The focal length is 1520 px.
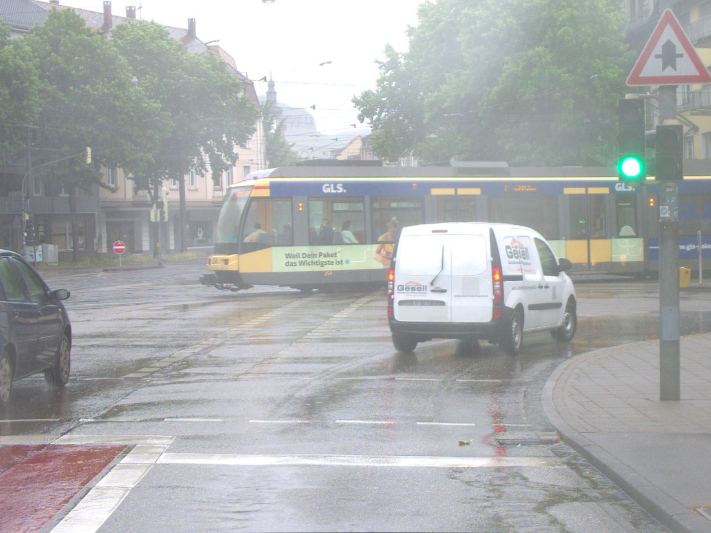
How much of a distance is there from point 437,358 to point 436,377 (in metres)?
0.29

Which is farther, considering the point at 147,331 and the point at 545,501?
the point at 147,331

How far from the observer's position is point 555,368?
18.9m

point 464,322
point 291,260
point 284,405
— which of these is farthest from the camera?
point 291,260

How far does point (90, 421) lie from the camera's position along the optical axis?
13.0 meters

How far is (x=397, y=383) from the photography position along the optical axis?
20448mm

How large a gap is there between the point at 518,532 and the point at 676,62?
7637 mm

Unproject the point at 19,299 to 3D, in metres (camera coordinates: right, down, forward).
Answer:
(-2.88, 0.28, 13.09)

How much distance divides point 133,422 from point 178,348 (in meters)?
8.46

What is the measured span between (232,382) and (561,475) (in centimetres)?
695

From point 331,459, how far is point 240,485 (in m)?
1.30

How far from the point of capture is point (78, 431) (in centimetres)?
1296

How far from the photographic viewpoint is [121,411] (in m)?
13.4

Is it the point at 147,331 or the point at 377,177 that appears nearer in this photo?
the point at 147,331

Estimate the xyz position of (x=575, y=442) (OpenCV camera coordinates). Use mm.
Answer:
(1739, 1383, 12058)

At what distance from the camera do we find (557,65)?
201 feet

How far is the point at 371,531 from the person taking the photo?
818 centimetres

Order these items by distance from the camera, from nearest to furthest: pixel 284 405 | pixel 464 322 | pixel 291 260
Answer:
1. pixel 284 405
2. pixel 464 322
3. pixel 291 260

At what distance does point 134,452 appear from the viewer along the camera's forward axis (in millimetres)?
10947

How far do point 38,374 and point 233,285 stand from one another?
2508 centimetres

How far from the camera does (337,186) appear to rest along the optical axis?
39486 mm

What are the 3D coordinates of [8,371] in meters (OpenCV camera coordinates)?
(-3.02, 0.91, 13.27)

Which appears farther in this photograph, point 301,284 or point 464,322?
point 301,284
